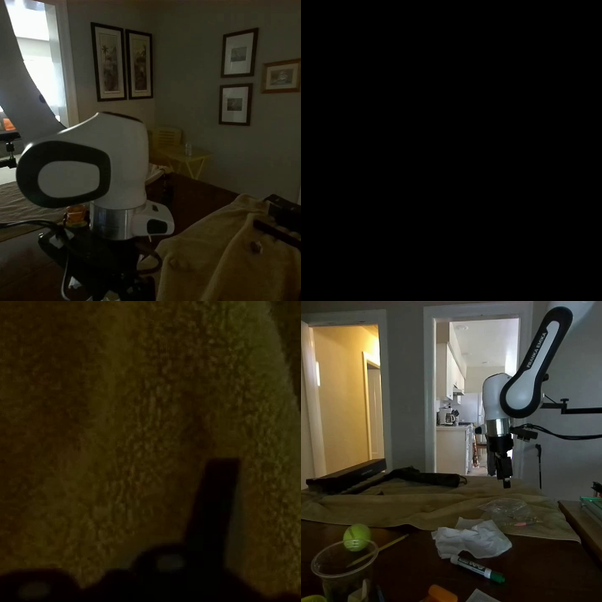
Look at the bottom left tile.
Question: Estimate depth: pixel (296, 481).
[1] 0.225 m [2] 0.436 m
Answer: 1

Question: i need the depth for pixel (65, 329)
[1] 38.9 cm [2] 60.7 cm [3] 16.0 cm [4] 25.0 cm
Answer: 4

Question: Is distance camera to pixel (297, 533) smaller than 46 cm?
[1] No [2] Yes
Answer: 2

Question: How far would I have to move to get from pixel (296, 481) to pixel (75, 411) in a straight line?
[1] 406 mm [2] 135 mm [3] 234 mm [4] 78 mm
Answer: 4

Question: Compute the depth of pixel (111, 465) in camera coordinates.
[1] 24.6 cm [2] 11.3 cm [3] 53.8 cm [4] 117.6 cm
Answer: 1

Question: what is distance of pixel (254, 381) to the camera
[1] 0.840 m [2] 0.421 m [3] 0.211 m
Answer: 3

